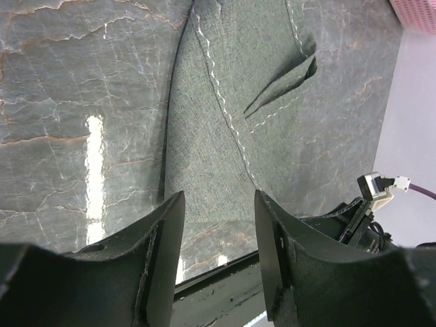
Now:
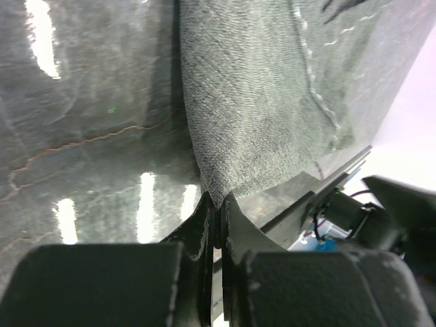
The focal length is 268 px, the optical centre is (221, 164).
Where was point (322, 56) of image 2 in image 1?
[262, 128]
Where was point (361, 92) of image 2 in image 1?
[319, 153]
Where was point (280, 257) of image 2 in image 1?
on the gripper
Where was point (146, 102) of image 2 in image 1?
[156, 149]
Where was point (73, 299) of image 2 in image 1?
on the gripper
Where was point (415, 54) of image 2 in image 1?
[377, 126]
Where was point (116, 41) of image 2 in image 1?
[144, 125]
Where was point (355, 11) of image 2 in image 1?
[280, 103]
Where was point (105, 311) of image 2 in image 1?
on the gripper
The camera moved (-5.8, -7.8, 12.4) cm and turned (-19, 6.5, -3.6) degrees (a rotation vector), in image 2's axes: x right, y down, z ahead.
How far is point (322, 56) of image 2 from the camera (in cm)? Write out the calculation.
Same point in image 1: (262, 128)
Lens distortion: small
With the camera's turn undone = (262, 128) rotated by (19, -6.5, 3.6) degrees = (239, 33)
Parallax in x = 239 - 322 = -83 px
Pixels from centre = 239 - 221 = 18 px
Depth = (focal length · move right - pixels from centre · move ahead) / parallax = (268 · (-5.8) - 18 · 12.4) / (-83) = (-1554.4 - 223.2) / (-83) = -1777.6 / (-83) = 21.4 cm
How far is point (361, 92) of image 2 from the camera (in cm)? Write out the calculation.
Same point in image 1: (319, 153)
Lens distortion: small
With the camera's turn undone = (319, 153) rotated by (19, -6.5, 3.6) degrees = (294, 67)
Parallax in x = 294 - 361 = -67 px
Pixels from centre = 294 - 221 = 73 px
Depth = (focal length · move right - pixels from centre · move ahead) / parallax = (268 · (-5.8) - 73 · 12.4) / (-67) = (-1554.4 - 905.2) / (-67) = -2459.6 / (-67) = 36.7 cm
